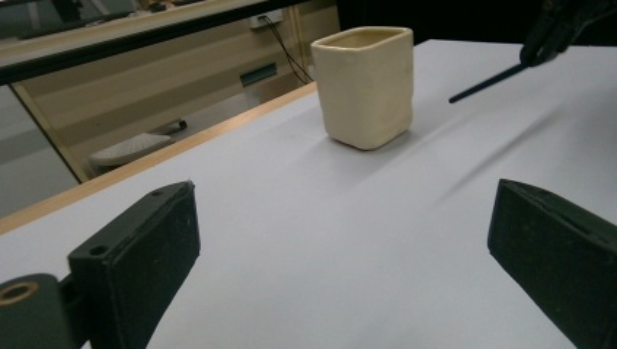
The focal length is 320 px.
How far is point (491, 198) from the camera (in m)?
0.25
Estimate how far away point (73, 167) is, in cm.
123.3
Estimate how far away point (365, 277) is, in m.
0.21
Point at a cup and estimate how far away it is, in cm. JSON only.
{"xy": [363, 57], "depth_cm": 27.4}
